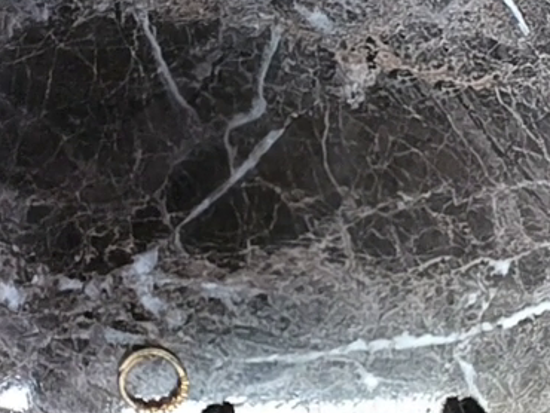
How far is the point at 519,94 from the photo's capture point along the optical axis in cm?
19.2

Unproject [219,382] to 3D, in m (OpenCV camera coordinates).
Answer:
(-0.019, 0.057, 0.160)

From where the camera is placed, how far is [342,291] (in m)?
0.172

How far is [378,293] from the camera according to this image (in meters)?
0.176

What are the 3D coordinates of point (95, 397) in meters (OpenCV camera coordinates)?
(-0.057, 0.061, 0.149)

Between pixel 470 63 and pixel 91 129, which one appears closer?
pixel 91 129

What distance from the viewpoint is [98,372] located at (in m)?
0.149

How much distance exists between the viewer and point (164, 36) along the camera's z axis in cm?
15.0

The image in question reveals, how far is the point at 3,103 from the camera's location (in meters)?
0.136

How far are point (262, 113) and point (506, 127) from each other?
102 mm

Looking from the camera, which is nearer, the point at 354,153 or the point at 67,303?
the point at 67,303

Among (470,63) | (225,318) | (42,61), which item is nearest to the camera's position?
(42,61)

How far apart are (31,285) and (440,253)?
141 millimetres

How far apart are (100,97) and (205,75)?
3.4 cm

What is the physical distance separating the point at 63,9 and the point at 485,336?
7.70 inches

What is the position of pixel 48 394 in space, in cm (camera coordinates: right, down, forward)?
(-7.2, 6.0, 14.4)

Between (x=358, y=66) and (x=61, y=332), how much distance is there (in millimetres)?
131

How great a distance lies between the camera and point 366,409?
177 mm

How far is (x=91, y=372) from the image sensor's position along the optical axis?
148 millimetres

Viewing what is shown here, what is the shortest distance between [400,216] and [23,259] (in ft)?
0.414

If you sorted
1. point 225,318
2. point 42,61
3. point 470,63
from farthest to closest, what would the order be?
point 470,63
point 225,318
point 42,61

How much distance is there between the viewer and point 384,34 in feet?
0.564

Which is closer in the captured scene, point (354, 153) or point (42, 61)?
point (42, 61)
